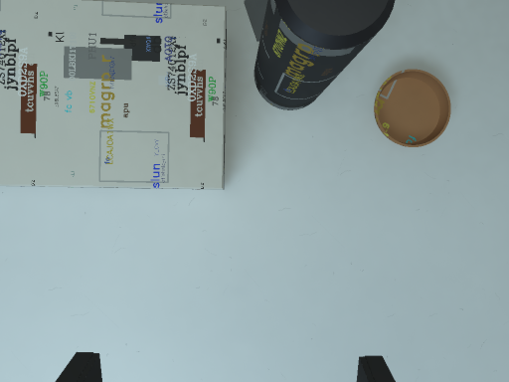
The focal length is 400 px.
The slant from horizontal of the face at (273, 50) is 90 degrees.
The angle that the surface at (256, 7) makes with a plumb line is 90 degrees.
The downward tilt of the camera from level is 86 degrees.
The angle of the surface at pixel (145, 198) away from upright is 90 degrees.
